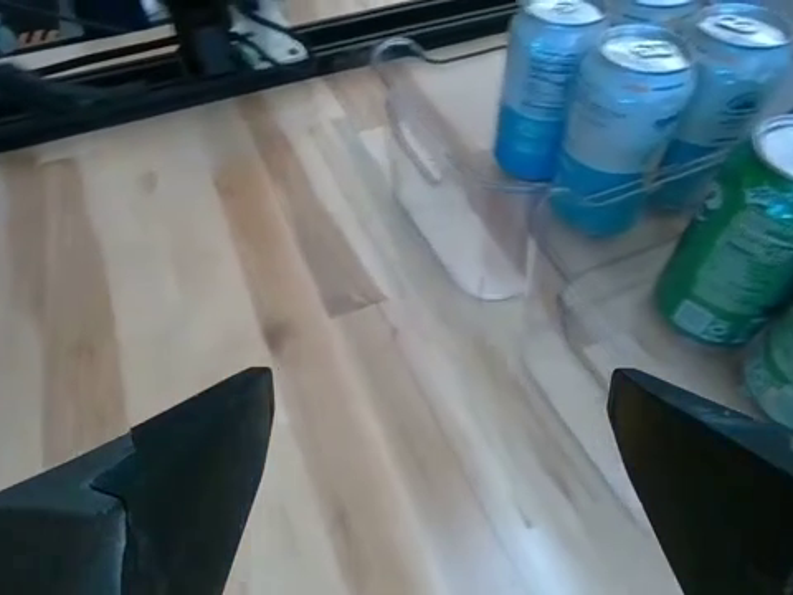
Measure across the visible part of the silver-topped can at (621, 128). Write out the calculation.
Physical size ≈ 5.9 cm
Opposite edges: (572, 107), (663, 147)
Size in the image = sqrt((663 - 572)^2 + (147 - 107)^2) = 99 px
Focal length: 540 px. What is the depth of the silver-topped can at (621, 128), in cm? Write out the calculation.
Depth = focal length * physical size / size in the image = 540 * 5.9 / 99 = 32.2 cm
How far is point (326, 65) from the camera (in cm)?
53.6
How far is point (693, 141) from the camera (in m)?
0.343
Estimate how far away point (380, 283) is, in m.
0.367
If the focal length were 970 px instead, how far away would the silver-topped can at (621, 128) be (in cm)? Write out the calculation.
Depth = focal length * physical size / size in the image = 970 * 5.9 / 99 = 57.8 cm
